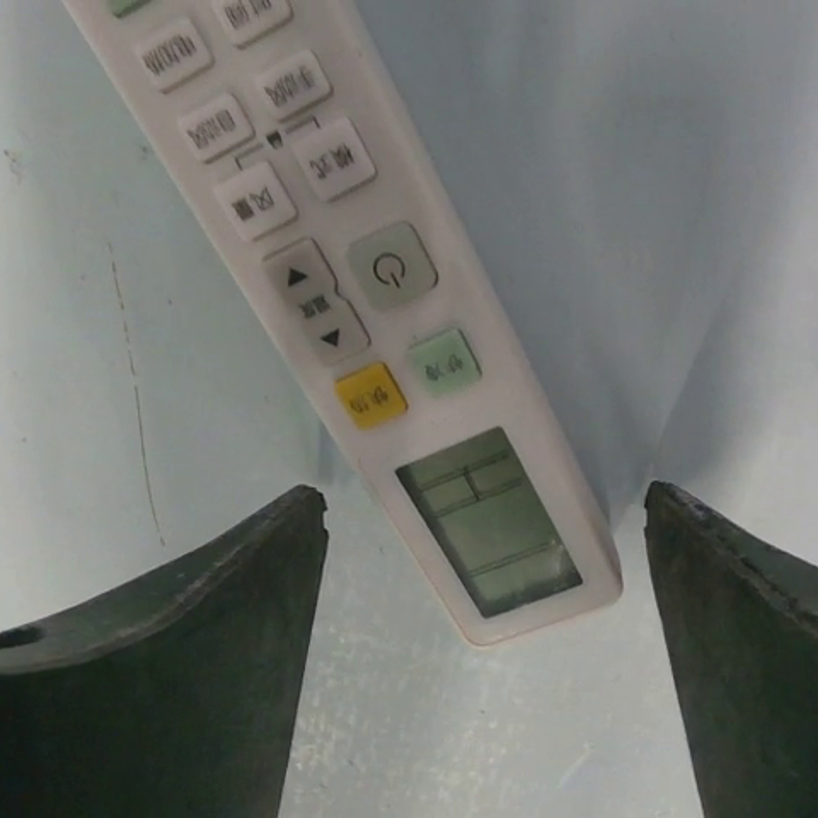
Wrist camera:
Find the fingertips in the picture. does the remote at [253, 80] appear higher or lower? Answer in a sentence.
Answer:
In the picture, the remote at [253, 80] appears higher than the fingertips.
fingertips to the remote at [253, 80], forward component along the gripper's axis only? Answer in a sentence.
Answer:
Depth-wise, along the approach, the remote lies in front of the fingers by 2 centimetres.
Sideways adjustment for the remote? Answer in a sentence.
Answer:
Relative to the jaws, the side-to-side position of the remote is 3 centimetres left.
